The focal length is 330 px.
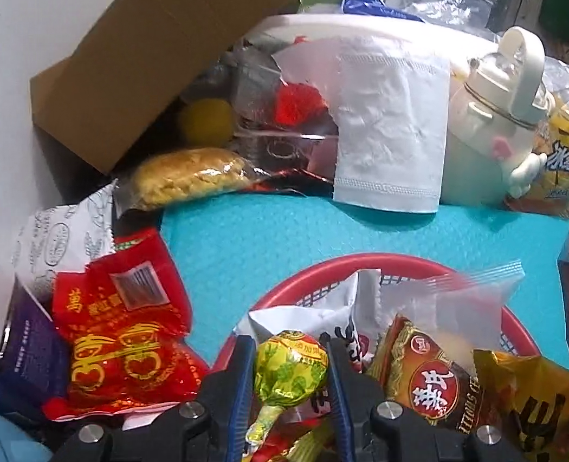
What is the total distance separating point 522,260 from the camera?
0.245 metres

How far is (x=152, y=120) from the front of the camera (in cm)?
23.6

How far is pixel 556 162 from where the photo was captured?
269 millimetres

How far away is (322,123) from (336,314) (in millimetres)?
185

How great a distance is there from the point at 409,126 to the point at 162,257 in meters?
0.184

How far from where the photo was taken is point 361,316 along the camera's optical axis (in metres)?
0.137

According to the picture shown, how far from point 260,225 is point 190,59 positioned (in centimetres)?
13.2

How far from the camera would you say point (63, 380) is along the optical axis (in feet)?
0.452

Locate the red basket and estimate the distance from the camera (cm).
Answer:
(517, 335), 14.6 cm

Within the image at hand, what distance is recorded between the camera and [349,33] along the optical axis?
258mm

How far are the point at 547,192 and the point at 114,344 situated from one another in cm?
43.1

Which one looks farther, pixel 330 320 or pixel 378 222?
pixel 378 222

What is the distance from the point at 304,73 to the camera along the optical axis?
0.235 metres

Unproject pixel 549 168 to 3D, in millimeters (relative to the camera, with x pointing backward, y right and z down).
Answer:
(-277, 291, -78)

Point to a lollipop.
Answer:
(290, 373)

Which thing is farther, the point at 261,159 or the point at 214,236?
the point at 261,159

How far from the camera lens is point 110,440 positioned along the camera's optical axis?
6.2 centimetres

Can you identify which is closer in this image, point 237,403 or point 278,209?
point 237,403

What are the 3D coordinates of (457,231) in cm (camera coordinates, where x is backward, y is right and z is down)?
(-25.3, 14.5, -0.3)
